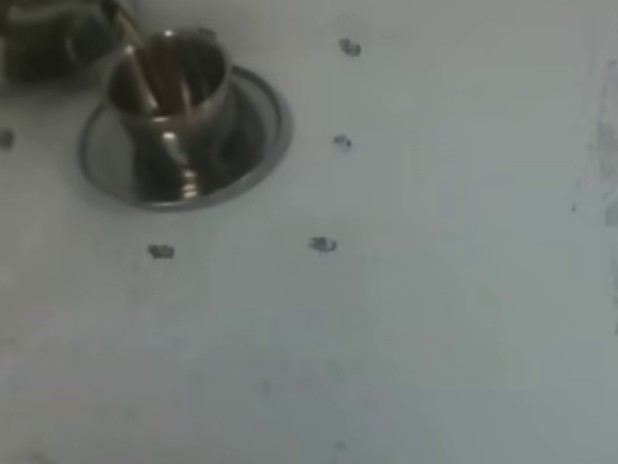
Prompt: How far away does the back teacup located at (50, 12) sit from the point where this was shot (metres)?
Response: 0.578

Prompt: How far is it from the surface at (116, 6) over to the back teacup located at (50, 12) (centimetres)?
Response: 4.1

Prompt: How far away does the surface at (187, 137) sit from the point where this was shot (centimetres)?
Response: 50.4

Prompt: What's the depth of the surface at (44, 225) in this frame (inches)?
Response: 20.6

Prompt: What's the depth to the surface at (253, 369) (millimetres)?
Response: 450

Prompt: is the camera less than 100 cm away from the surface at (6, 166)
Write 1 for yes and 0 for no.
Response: 1

